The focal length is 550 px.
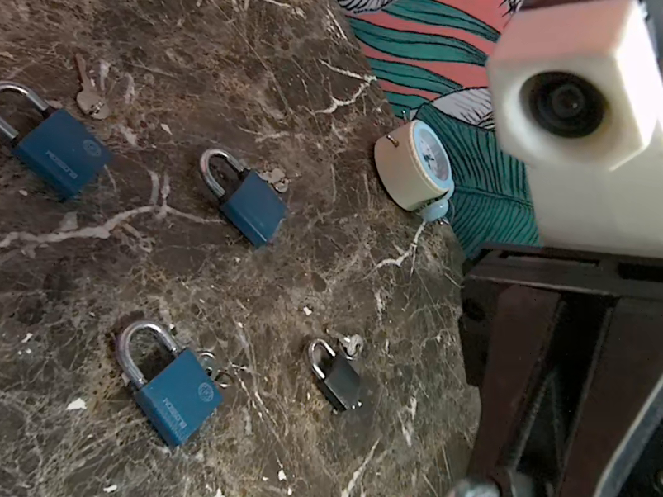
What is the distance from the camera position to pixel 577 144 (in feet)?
0.407

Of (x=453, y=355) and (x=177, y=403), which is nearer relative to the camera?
(x=177, y=403)

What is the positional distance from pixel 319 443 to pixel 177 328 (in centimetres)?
12.3

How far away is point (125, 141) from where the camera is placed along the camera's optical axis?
0.378 m

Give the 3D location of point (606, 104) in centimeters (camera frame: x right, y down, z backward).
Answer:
(6.1, -3.0, -11.3)

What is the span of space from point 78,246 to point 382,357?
254 millimetres

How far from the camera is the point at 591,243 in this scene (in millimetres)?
163

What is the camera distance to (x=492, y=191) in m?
0.735

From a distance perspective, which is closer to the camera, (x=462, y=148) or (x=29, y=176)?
(x=29, y=176)

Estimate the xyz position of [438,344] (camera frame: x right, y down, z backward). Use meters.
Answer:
(0.113, 0.091, -0.565)

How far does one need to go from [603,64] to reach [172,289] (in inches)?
11.85

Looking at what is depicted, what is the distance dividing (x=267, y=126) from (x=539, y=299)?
0.376m

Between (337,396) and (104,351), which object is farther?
(337,396)

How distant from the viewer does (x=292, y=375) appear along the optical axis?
404 millimetres

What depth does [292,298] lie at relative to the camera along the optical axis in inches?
17.10

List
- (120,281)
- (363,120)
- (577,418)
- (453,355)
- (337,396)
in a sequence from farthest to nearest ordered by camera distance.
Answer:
(363,120) → (453,355) → (337,396) → (120,281) → (577,418)

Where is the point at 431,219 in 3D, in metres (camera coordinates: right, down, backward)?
(0.113, -0.031, -0.603)

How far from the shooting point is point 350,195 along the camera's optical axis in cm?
55.0

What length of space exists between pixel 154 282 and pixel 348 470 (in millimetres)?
181

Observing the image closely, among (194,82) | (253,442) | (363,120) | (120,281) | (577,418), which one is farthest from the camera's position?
(363,120)

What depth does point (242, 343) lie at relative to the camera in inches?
15.12

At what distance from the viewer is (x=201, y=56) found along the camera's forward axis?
0.464 metres

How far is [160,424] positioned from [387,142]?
1.232 ft
